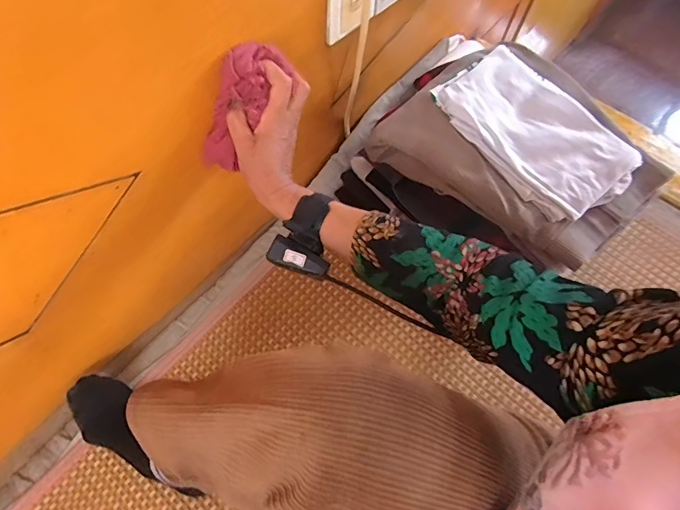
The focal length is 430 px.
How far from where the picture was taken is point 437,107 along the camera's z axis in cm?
60.5

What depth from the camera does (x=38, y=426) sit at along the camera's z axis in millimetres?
597

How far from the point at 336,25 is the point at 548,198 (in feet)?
1.129

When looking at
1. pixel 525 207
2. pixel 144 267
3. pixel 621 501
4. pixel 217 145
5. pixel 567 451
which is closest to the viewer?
pixel 621 501

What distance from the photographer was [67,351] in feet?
1.928

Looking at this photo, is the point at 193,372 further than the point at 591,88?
No

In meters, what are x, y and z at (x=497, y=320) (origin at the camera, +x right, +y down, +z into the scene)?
(0.120, 0.050, 0.340)

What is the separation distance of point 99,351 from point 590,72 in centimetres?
199.6

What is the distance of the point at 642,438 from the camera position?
21.0 centimetres

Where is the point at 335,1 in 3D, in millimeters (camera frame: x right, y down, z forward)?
(-7, -305, 522)

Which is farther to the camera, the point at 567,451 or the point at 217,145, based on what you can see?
the point at 217,145

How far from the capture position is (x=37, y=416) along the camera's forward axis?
23.24 inches

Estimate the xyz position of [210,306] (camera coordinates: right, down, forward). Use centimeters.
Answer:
(-21.4, 8.4, 69.7)

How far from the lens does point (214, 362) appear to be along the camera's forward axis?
537 mm

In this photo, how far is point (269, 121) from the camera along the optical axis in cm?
46.4

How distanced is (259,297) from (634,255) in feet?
2.120

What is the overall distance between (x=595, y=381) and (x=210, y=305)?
568mm

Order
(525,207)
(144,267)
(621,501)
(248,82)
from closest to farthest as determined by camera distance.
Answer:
(621,501), (248,82), (525,207), (144,267)

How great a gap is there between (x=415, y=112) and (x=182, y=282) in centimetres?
43.5

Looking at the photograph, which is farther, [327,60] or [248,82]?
[327,60]

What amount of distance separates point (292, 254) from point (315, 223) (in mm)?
44

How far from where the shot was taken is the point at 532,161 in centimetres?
57.5

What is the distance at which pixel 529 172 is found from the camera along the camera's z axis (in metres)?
0.568
